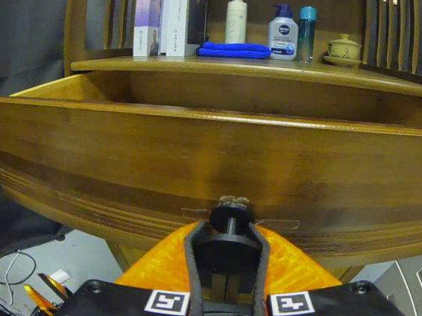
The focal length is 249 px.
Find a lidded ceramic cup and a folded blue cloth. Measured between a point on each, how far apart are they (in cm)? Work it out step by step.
Lidded ceramic cup: at (344, 48), depth ≈ 46.7 cm
Folded blue cloth: at (234, 50), depth ≈ 43.7 cm
Offset across the image ≈ 24.0 cm
Depth offset = 46.7 - 43.7 = 3.0 cm
Total distance = √(offset across the image² + depth offset²) = √(24.0² + 3.0²) = 24.2 cm
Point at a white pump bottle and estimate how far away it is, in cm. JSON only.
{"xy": [235, 15], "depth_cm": 46.5}
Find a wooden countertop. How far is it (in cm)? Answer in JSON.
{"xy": [386, 80], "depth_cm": 26.6}
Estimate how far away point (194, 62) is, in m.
0.30
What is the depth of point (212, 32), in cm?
57.4
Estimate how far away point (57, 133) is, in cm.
13.9
